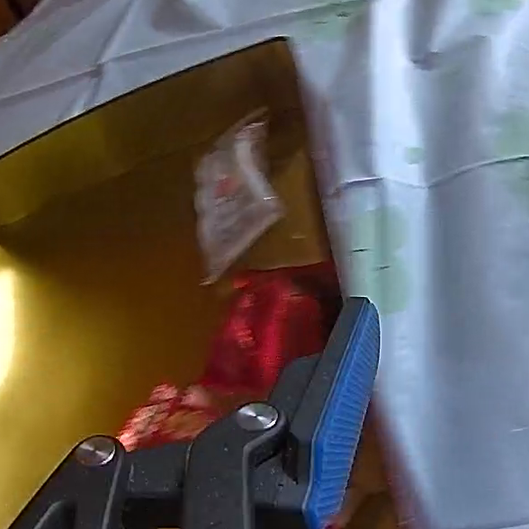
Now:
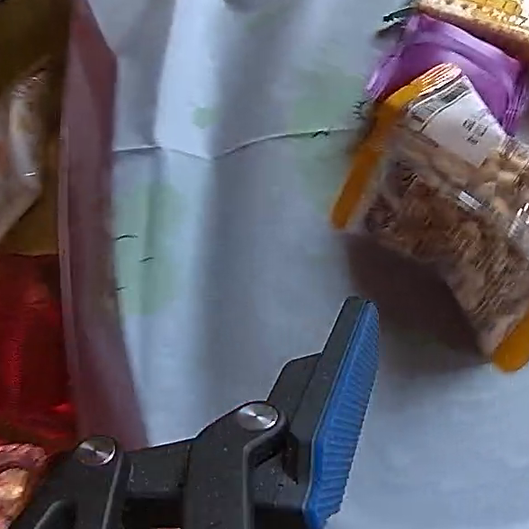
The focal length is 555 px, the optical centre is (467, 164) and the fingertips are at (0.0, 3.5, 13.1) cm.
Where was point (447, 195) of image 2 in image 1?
out of view
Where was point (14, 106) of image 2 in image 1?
[240, 148]
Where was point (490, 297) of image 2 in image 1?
out of view
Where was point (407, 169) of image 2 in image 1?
out of view
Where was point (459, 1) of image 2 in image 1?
out of view
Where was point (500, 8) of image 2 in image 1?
out of view
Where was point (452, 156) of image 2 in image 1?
out of view
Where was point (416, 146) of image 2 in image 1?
out of view
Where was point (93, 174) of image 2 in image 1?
[327, 201]
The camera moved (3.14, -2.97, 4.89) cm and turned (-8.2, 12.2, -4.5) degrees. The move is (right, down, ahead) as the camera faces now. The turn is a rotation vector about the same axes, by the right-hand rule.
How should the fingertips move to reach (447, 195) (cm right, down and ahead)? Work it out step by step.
Same point in image 1: out of view, so can't triangulate
Depth ≈ 18.0 cm
Right of the camera = (x - centre x) * depth / focal length = (447 - 467) * 18.0 / 555 = -0.6 cm
Down from the camera = (y - centre y) * depth / focal length = (195 - 164) * 18.0 / 555 = 1.0 cm
Offset = (right, down, depth) - fingertips = (-0.6, 1.0, 18.0) - (0.0, 3.5, 13.1) = (-0.6, -2.5, 4.9) cm
Is that point where the fingertips would close? no
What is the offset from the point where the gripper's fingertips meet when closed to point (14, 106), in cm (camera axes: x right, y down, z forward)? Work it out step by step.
Same point in image 1: (240, 148)
Lens distortion: too large to triangulate
Depth ≈ 18.1 cm
Right of the camera ≈ -19.7 cm
Down from the camera ≈ -2.5 cm
Offset = (right, down, depth) - fingertips = (-19.7, -2.5, 18.1) - (0.0, 3.5, 13.1) = (-19.7, -6.0, 5.0) cm
Is that point where the fingertips would close? no
